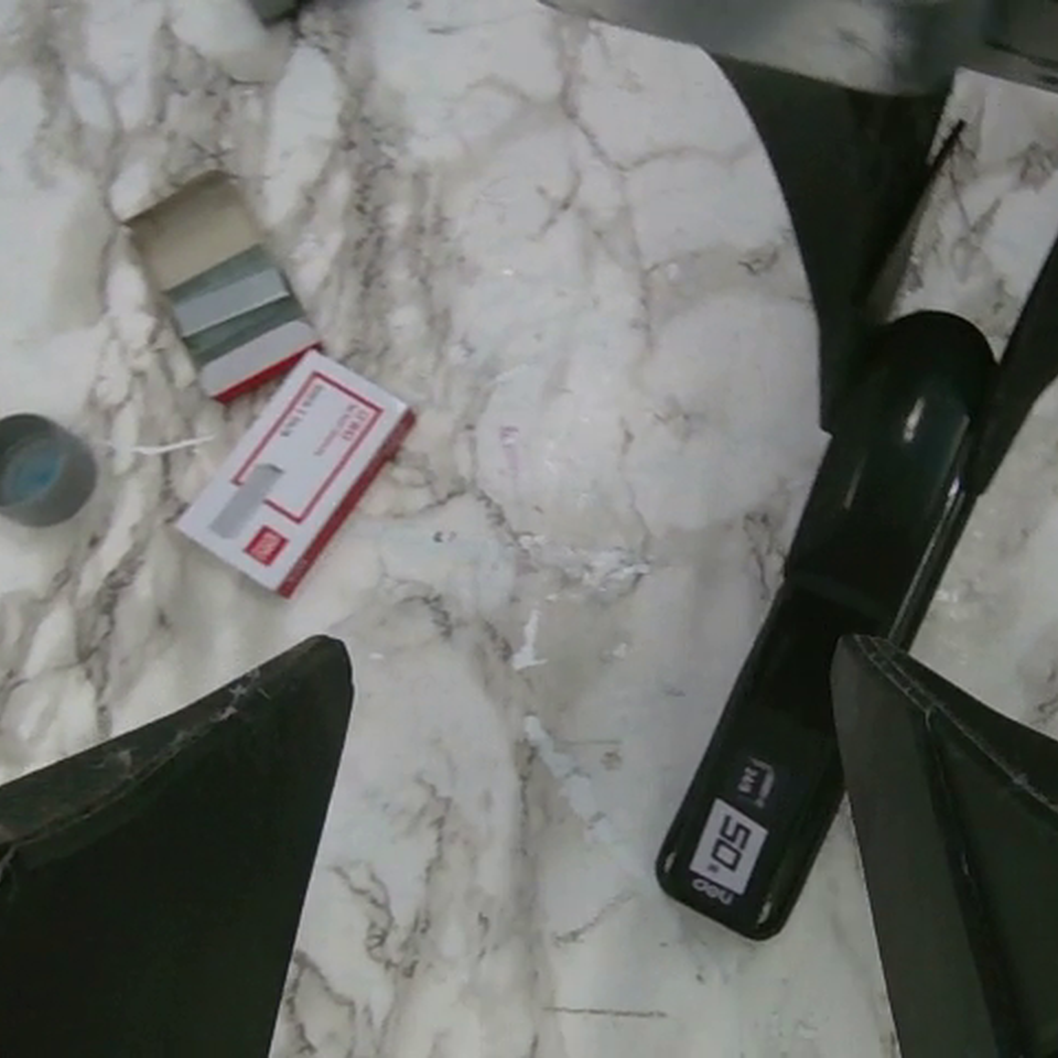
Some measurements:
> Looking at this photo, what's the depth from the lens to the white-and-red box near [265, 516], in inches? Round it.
approx. 11 in
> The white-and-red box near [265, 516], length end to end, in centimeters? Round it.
approx. 7 cm
